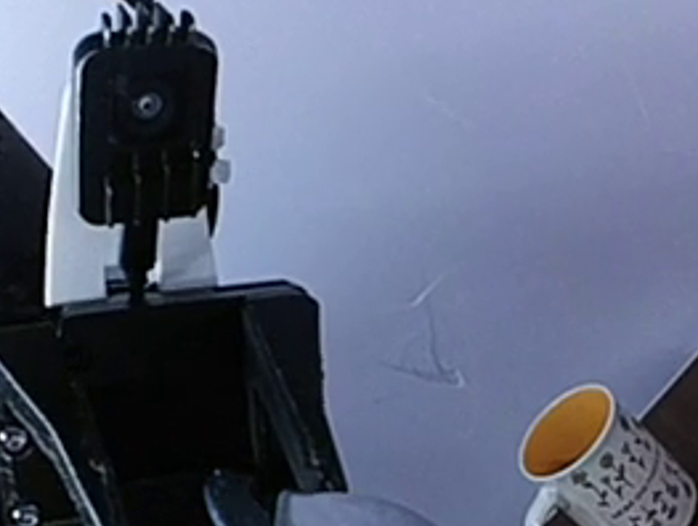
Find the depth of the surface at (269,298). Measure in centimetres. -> Somewhere near 24.4 cm.
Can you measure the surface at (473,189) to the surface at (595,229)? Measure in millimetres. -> Around 122 mm, point to point.
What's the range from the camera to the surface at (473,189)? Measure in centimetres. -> Its depth is about 77.3 cm.
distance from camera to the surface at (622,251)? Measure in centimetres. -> 80.4 cm or so.
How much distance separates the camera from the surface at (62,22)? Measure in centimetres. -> That's 69.1 cm.
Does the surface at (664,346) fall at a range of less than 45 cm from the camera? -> no
